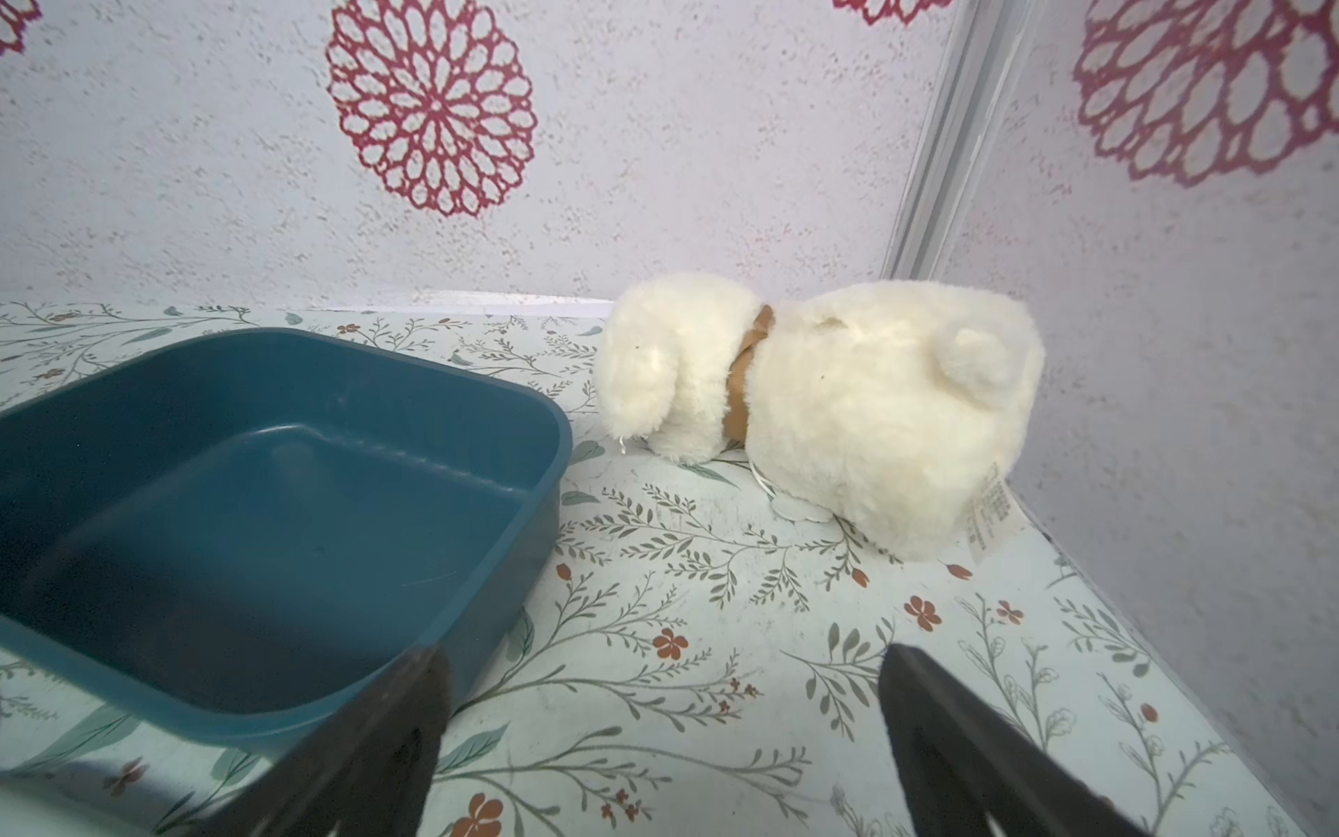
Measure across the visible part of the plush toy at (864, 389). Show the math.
Physical span ≈ 20.2 cm
Edge pixels: (628, 290), (1018, 454)
Span in the image = sqrt((1018 - 628)^2 + (454 - 290)^2) = 423 px
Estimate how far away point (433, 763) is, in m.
0.092
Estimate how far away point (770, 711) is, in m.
0.193
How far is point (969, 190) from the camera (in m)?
0.422
